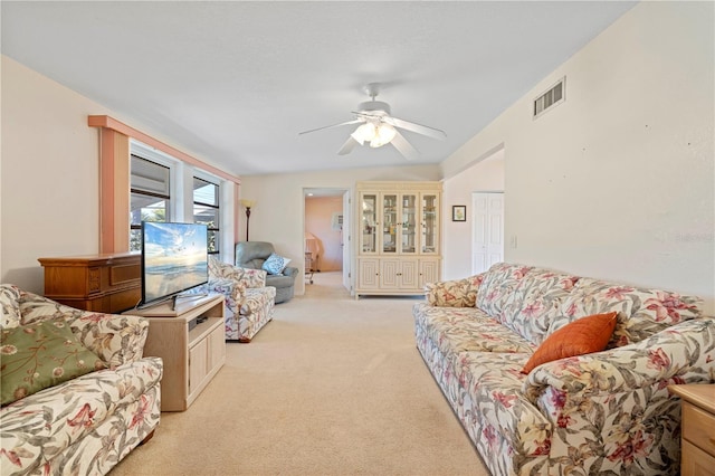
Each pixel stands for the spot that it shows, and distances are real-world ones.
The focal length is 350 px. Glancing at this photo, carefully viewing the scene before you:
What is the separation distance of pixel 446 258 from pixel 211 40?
5.09m

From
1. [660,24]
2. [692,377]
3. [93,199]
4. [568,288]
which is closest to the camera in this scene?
[692,377]

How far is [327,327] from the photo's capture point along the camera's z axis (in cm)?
415

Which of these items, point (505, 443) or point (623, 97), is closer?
point (505, 443)

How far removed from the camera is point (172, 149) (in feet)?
12.6

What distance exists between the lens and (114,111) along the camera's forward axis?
2900 millimetres

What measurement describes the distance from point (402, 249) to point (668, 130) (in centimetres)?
439

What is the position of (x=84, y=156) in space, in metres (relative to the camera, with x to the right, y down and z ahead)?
(-2.11, -0.63, 2.68)

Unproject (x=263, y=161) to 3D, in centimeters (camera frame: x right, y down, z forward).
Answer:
(-141, -114, 515)

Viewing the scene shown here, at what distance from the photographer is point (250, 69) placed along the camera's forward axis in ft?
7.62

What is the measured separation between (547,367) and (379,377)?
5.31 feet

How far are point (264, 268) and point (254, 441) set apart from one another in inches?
152

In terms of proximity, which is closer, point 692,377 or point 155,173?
point 692,377

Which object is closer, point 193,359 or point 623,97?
point 623,97

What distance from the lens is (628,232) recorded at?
1.92 metres

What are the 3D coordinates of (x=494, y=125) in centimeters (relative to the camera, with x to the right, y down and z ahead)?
(144, -118, 364)

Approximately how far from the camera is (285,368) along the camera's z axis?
293 centimetres

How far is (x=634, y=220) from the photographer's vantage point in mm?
1879

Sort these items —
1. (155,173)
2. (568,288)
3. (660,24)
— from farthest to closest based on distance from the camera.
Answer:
(155,173) > (568,288) > (660,24)

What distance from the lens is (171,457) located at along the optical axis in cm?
177

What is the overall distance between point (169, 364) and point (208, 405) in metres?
0.38

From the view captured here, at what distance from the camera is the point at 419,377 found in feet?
9.00

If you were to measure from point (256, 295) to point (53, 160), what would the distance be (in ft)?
7.17
